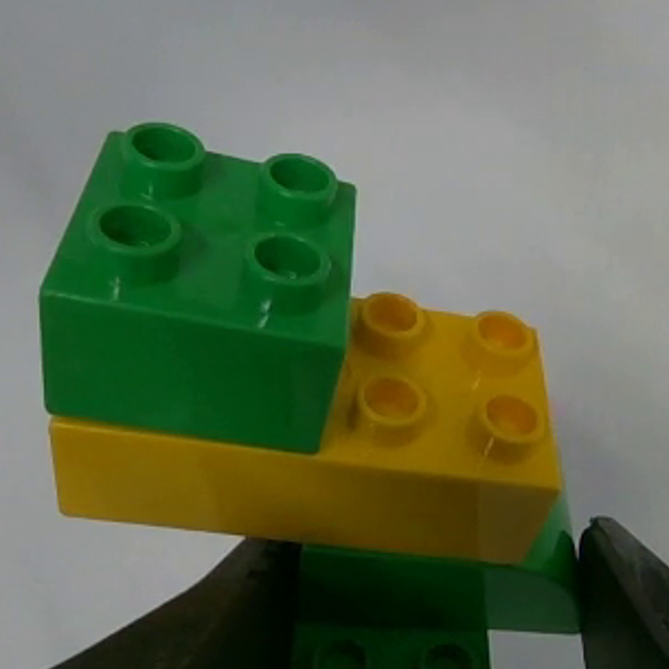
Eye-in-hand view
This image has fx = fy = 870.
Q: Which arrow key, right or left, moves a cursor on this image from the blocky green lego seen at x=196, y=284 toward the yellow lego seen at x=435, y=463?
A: right
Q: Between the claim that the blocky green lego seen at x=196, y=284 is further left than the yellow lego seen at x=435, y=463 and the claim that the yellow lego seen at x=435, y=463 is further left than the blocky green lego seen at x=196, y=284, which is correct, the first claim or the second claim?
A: the first claim
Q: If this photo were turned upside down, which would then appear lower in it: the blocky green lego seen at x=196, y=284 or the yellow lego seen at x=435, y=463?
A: the blocky green lego
